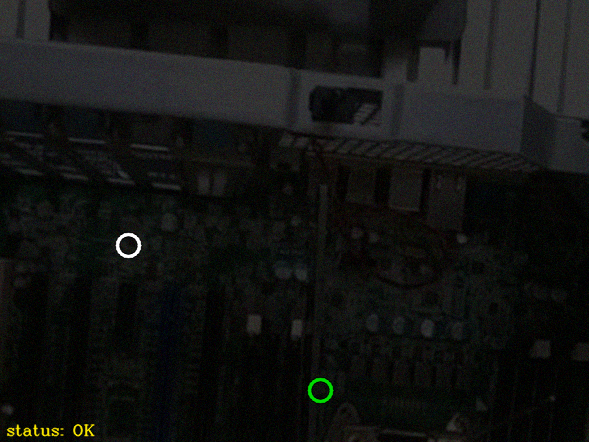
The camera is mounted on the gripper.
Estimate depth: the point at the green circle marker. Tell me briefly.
I'd estimate 0.351 m.
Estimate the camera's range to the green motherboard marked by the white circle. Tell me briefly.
Maybe 0.347 m.
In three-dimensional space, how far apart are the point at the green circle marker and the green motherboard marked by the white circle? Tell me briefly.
0.115 m
